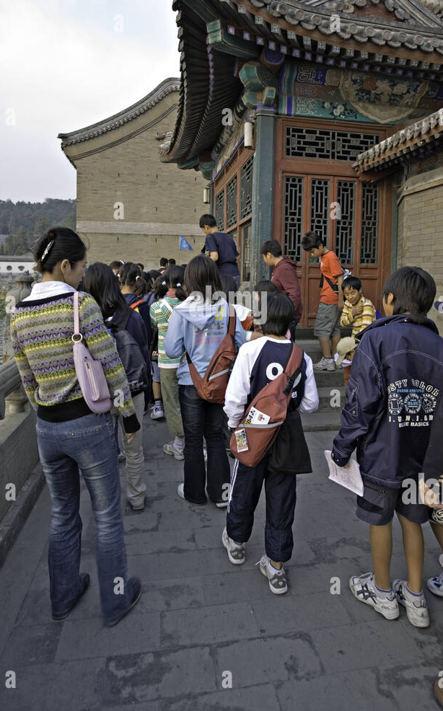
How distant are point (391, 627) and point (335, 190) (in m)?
6.07

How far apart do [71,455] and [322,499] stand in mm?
2400

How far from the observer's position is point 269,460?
2.67m

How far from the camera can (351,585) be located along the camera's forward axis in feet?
8.90

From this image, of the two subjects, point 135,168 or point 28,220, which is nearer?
point 135,168

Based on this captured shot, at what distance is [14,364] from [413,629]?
128 inches

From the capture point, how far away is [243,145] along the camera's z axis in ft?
24.8

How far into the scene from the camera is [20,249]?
154ft

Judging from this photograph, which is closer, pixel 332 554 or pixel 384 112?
pixel 332 554

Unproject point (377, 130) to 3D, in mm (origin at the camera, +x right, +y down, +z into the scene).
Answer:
(2400, -3459, 6998)

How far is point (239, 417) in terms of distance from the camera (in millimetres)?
2693

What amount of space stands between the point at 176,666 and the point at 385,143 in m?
6.37

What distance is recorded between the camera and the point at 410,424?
2.30 m

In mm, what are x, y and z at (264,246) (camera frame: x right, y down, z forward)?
(483, -1226, 5187)

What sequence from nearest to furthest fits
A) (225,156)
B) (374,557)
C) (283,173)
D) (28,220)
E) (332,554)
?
(374,557), (332,554), (283,173), (225,156), (28,220)

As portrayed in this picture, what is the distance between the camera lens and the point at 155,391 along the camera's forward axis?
5.99 m

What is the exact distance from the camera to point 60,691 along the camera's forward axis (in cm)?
205

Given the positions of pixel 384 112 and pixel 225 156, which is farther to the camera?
pixel 225 156

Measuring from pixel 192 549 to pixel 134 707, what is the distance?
3.90 feet

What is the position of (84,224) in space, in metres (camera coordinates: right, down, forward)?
(-5.88, -5.65, 19.89)

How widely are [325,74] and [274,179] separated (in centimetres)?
159

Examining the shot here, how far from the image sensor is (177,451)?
4.72m

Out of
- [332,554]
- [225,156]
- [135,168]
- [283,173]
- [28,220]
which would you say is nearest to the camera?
[332,554]
